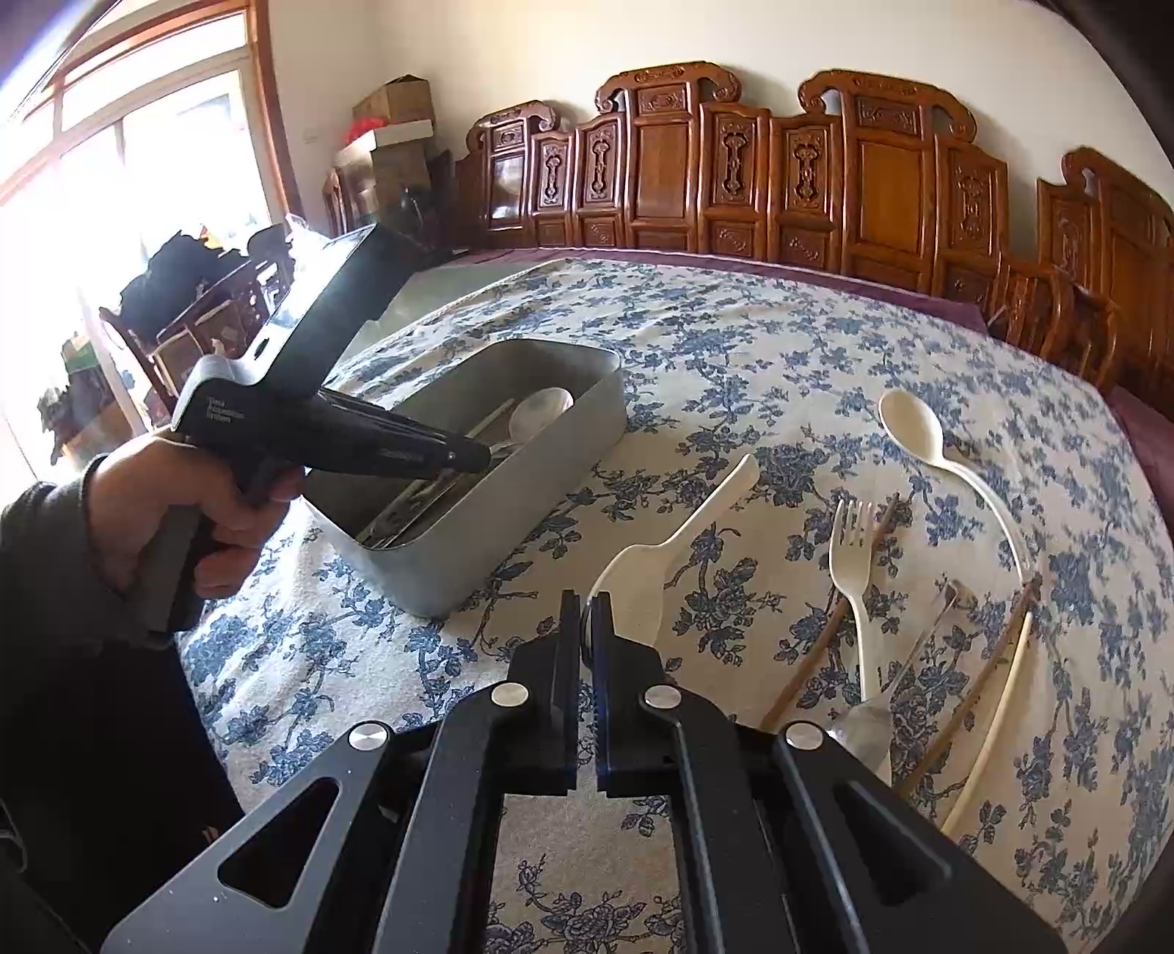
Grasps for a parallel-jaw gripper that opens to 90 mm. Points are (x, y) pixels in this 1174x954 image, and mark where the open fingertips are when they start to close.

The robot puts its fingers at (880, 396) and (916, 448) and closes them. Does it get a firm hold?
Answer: No

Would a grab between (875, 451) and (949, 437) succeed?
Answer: Yes

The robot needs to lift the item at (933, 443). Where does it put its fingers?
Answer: [[861, 438], [951, 440]]

